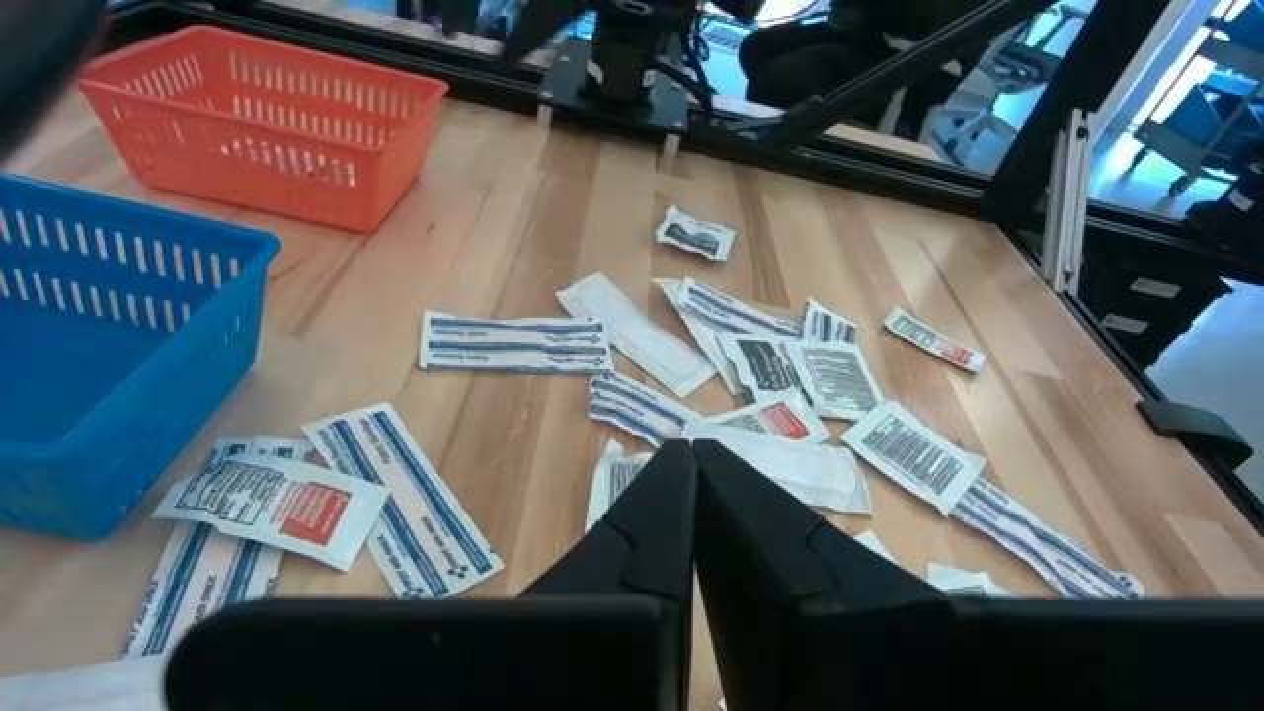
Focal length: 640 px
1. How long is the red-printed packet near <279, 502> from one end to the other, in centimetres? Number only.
6.0
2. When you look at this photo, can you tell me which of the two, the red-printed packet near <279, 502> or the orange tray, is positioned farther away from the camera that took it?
orange tray
